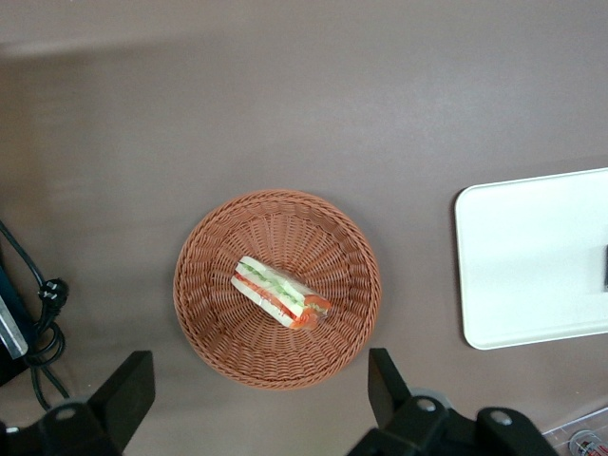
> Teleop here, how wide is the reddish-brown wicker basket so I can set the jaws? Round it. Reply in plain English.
Close to 29 centimeters.
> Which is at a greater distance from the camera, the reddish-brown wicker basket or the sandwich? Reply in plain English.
The reddish-brown wicker basket is deeper.
